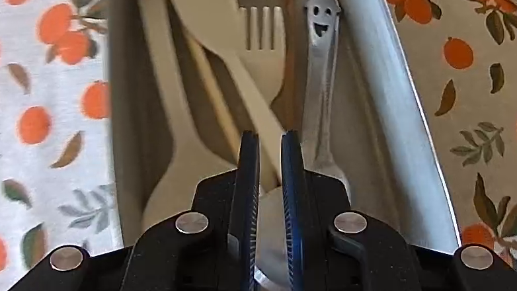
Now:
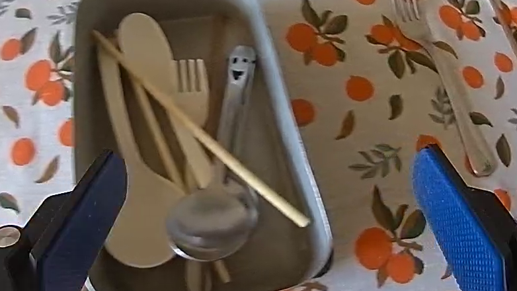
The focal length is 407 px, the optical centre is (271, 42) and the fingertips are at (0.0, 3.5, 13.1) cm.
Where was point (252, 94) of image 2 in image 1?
[338, 55]
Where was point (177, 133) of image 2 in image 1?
[246, 105]
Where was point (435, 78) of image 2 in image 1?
out of view
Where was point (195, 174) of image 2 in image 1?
[270, 158]
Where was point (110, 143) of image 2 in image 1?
[157, 114]
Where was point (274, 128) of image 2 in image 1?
[370, 100]
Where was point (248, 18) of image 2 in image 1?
out of view
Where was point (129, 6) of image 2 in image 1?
out of view
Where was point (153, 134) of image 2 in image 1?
[214, 105]
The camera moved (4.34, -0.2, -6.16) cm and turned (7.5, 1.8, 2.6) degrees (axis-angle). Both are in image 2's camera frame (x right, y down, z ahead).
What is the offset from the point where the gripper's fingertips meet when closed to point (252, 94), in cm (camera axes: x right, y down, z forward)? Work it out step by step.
Match in image 1: (338, 55)
Lens distortion: small
Corrected for the turn = (338, 55) rotated by (-7.5, -1.8, -2.6) degrees = (327, 106)
Parallax in x = 327 − 252 = 75 px
Pixels from centre = 327 − 271 = 56 px
Depth = (focal length × move right − pixels from centre × move ahead) ÷ parallax = (407 × 4.34 − 56 × (-6.16)) ÷ 75 = (1766.38 − (-344.96)) ÷ 75 = 2111.34 ÷ 75 = 28.2 cm
Right of the camera = (x − centre x) × depth ÷ focal length = (252 − 271) × 28.2 ÷ 407 = -1.3 cm
Down from the camera = (y − centre y) × depth ÷ focal length = (94 − 42) × 28.2 ÷ 407 = 3.6 cm
Offset = (right, down, depth) − fingertips = (-1.3, 3.6, 28.2) − (0.0, 3.5, 13.1) = (-1.3, 0.1, 15.1) cm
If I closed now, would that point be between the fingertips? no
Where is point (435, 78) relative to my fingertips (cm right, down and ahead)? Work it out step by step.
Match in image 1: out of view, so can't triangulate
Depth by eye ≈ 30.2 cm
Right of the camera ≈ 13.0 cm
Down from the camera ≈ 2.8 cm
Offset = (right, down, depth) − fingertips = (13.0, 2.8, 30.2) − (0.0, 3.5, 13.1) = (13.0, -0.7, 17.1) cm
If I closed now, would that point be between the fingertips? no
